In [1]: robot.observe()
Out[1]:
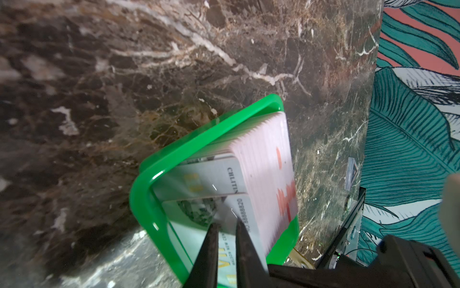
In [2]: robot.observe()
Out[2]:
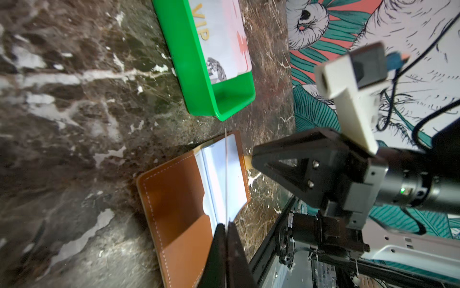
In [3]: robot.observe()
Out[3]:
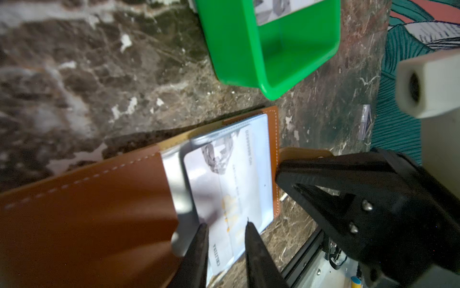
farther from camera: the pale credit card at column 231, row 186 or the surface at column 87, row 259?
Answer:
pale credit card at column 231, row 186
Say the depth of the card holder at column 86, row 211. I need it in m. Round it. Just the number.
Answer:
0.06
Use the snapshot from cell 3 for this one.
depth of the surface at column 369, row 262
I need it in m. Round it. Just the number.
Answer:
0.11
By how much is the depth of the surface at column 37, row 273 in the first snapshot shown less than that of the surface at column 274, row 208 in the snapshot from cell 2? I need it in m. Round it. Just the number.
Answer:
0.28
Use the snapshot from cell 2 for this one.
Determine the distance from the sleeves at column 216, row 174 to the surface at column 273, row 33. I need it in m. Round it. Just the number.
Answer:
0.43
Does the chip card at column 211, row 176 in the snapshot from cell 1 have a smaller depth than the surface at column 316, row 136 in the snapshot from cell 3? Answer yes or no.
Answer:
Yes.
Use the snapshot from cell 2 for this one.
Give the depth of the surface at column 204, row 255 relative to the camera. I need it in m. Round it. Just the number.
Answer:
0.15
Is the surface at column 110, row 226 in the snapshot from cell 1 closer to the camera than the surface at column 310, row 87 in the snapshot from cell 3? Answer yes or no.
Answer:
Yes.
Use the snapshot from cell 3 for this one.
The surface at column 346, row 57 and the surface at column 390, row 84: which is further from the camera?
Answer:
surface at column 390, row 84
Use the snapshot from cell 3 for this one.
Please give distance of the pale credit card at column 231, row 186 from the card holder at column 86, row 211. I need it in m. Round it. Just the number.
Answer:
0.07
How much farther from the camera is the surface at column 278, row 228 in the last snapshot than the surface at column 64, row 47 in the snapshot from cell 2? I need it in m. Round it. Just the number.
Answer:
0.09
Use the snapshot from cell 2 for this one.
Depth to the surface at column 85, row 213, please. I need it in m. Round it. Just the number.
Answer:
0.09
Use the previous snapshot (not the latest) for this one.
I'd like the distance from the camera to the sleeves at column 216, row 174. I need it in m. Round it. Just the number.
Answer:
0.19
